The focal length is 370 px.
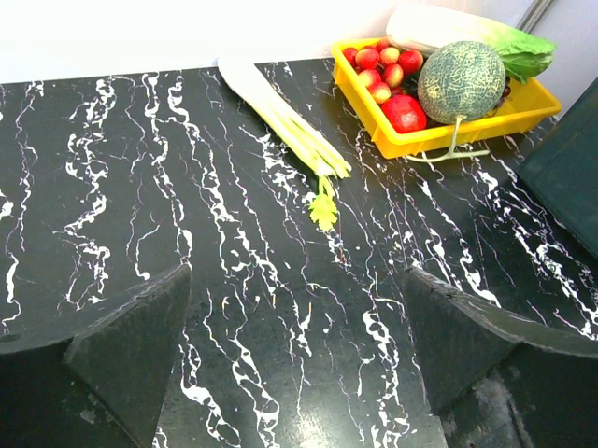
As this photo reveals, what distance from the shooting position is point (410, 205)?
55.6 cm

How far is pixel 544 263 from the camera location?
539 millimetres

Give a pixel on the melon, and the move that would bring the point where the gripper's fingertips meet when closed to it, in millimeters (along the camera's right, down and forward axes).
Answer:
(461,81), offset (223, -220, 347)

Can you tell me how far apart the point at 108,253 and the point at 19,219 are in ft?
0.400

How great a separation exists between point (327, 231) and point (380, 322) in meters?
0.139

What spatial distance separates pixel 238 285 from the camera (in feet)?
1.465

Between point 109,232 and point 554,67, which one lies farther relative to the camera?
point 554,67

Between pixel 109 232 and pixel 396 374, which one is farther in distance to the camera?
pixel 109 232

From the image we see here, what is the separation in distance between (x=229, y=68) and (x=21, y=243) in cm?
39.9

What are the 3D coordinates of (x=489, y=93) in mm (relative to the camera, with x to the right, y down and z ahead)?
(263, -186, 502)

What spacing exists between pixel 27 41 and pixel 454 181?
2.228 ft

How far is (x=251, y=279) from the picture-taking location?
0.453 meters

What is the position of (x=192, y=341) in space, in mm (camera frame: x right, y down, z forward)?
(-119, 127, 404)

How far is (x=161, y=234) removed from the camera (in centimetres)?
46.6

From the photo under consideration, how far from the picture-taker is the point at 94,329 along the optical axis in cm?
8.2

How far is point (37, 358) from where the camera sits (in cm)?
6.4

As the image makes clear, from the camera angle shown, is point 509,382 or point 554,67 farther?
point 554,67

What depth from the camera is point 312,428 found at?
14.86 inches
